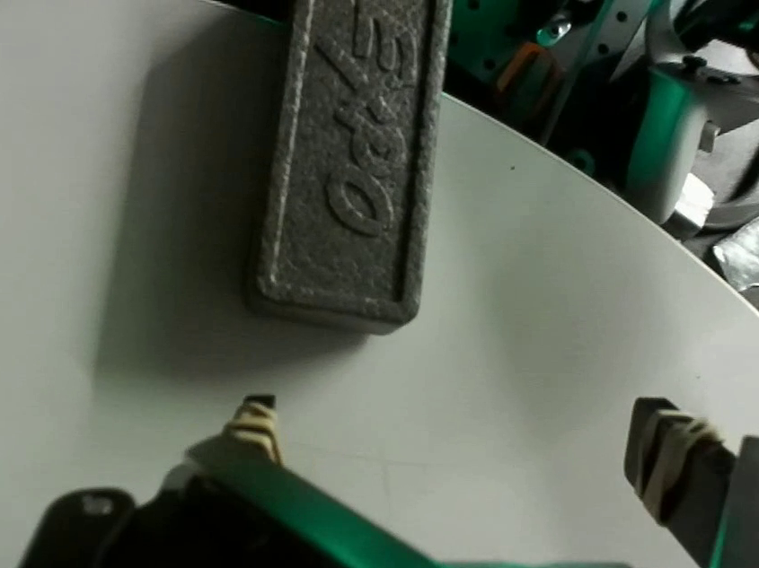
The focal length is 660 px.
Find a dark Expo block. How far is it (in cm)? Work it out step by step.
Pixel: (345, 170)
Edge pixels: (272, 152), (432, 169)
Span in pixels = sqrt((432 - 272)^2 + (169 - 152)^2) = 161 px
Physical span ≈ 4.9 cm
Depth = focal length * physical span / span in pixels = 660 * 4.9 / 161 = 20.1 cm
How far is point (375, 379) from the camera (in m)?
0.218
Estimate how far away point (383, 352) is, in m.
0.220
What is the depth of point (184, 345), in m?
0.208
